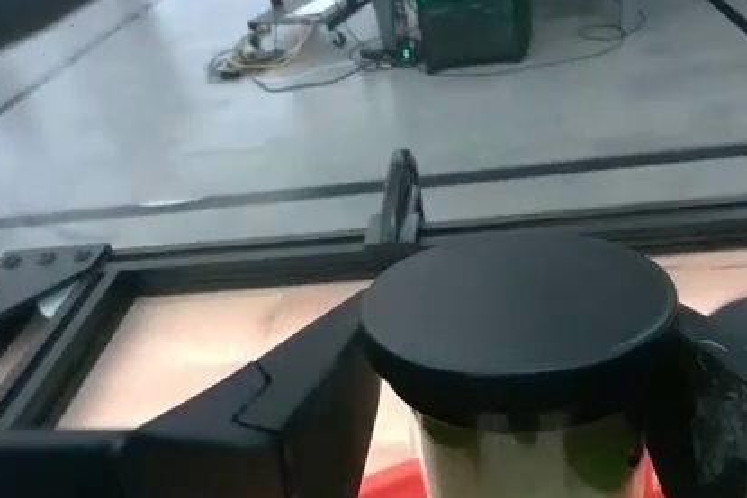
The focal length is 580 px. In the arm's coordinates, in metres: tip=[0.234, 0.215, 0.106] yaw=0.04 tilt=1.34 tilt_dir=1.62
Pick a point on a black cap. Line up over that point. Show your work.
Black cap: pixel (513, 320)
Spot straight below the gripper: (505, 314)
Error right in the picture ≈ 0.000 m
Error up in the picture ≈ -0.021 m
Picture right, in the arm's axes = (cos(yaw), sin(yaw)) = (cos(0.04), sin(0.04)) = (0.999, 0.040)
Picture up, in the arm's axes = (-sin(yaw), cos(yaw)) = (-0.040, 0.999)
Move = error right × picture right + error up × picture up = 0.000 × (0.999, 0.040) + (-0.021) × (-0.040, 0.999) = (0.001, -0.021) m
New position = tip + move = (0.234, 0.215) + (0.001, -0.021) = (0.235, 0.194) m
Length of the move = √(0.001² + (-0.021)²) = 0.021 m
Lined up to begin with (within 0.02 m)? 0.021 ≥ 0.02, so no
